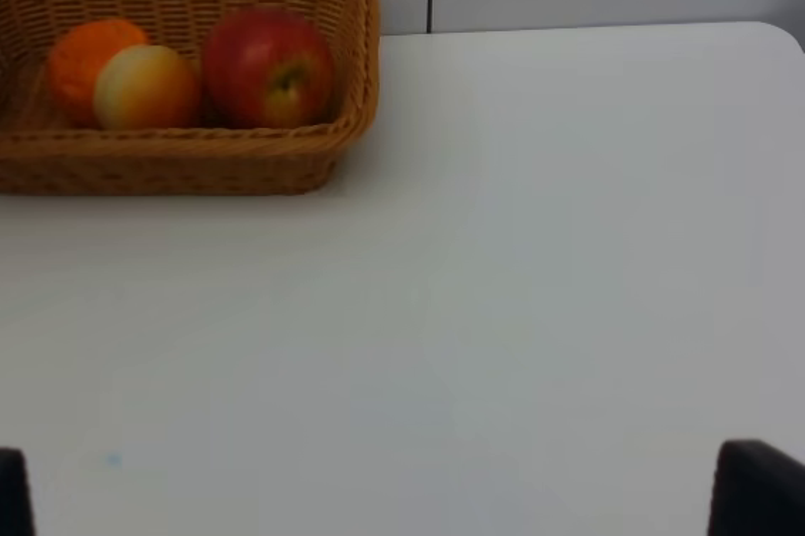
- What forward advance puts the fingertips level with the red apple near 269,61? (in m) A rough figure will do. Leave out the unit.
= 0.43
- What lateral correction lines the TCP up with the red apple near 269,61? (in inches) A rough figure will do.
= left: 2
